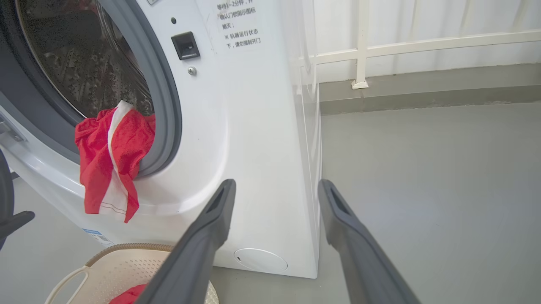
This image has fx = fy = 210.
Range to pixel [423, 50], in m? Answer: 0.752
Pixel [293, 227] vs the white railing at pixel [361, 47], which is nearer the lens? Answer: pixel [293, 227]
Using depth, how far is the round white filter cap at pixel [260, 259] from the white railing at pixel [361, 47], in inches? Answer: 31.8
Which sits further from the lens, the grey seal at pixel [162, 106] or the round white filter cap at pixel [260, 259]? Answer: round white filter cap
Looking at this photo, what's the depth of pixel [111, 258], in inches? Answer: 16.3
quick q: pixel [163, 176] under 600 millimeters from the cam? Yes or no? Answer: Yes
